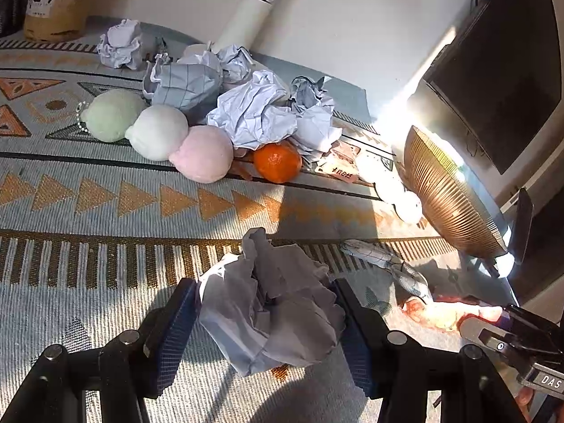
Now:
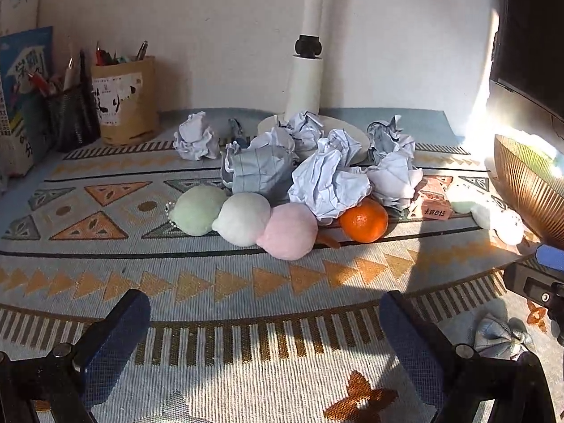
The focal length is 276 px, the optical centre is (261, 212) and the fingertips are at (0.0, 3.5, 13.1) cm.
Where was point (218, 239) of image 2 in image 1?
[128, 149]
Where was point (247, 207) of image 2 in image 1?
[165, 120]
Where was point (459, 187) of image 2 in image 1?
[368, 158]
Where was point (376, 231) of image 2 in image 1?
[287, 173]
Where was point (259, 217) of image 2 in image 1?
[177, 132]
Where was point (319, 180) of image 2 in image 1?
[248, 109]
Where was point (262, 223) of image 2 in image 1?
[179, 139]
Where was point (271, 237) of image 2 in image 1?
[186, 155]
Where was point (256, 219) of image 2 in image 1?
[173, 133]
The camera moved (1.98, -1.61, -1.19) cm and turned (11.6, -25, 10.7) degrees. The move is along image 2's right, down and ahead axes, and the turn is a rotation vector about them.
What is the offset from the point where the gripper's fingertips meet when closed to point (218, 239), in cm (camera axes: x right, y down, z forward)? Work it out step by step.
Match in image 1: (128, 149)
Lens distortion: too large to triangulate
Depth: about 21.8 cm
Right of the camera = (x - centre x) * depth / focal length = (218 - 261) * 21.8 / 276 = -3.4 cm
Down from the camera = (y - centre y) * depth / focal length = (239 - 212) * 21.8 / 276 = 2.1 cm
From the fingertips = (right, down, depth) - fingertips = (-3.4, 2.1, 21.8) - (0.0, 3.5, 13.1) = (-3.4, -1.4, 8.7) cm
Would closing now pinch that exact spot? no
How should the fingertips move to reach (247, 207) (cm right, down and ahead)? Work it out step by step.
Match in image 1: (165, 120)
Lens distortion: too large to triangulate
Depth: about 20.5 cm
Right of the camera = (x - centre x) * depth / focal length = (247 - 261) * 20.5 / 276 = -1.0 cm
Down from the camera = (y - centre y) * depth / focal length = (207 - 212) * 20.5 / 276 = -0.4 cm
From the fingertips = (right, down, depth) - fingertips = (-1.0, -0.4, 20.5) - (0.0, 3.5, 13.1) = (-1.0, -3.9, 7.4) cm
Would closing now pinch that exact spot? no
